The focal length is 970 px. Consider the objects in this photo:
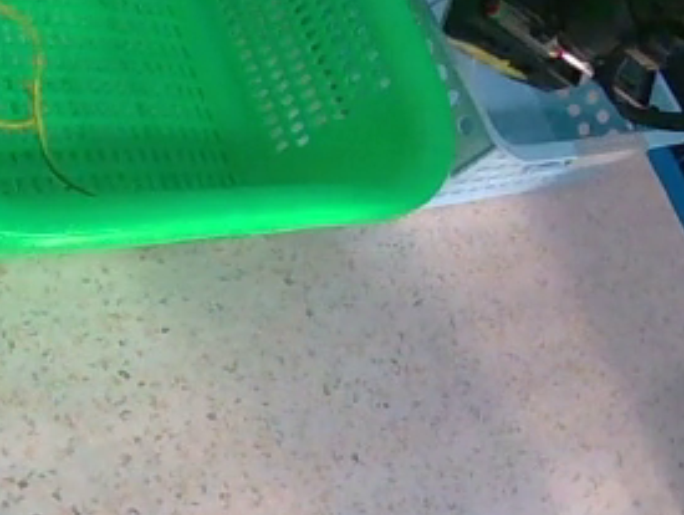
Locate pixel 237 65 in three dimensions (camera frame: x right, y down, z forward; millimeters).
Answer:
(-51, -93, 465)

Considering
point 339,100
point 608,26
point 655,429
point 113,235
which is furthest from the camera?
point 655,429

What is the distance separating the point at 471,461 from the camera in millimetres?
469

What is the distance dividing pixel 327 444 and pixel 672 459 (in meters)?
0.258

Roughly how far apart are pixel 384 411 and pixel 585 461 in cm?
14.0

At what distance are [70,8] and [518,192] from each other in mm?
294

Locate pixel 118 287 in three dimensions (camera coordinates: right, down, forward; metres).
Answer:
(-0.089, 0.012, 0.386)

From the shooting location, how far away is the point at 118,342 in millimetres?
375

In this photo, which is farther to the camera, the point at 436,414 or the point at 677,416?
the point at 677,416

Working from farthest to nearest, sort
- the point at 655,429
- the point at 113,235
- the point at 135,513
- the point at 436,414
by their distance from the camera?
the point at 655,429, the point at 436,414, the point at 135,513, the point at 113,235

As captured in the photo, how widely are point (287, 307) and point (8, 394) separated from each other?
0.450ft

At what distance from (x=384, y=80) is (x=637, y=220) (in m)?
0.329

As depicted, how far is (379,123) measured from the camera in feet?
1.361

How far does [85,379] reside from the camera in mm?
359

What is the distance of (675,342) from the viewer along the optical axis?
639 millimetres

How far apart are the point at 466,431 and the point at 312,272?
0.109 m

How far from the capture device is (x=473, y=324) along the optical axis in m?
0.515

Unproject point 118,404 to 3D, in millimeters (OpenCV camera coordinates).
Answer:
(-84, 54, 364)

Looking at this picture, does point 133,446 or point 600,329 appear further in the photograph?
point 600,329

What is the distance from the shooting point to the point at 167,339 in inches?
15.36

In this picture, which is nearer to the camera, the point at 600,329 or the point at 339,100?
the point at 339,100

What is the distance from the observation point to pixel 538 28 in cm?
40.9

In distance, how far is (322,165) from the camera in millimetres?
432
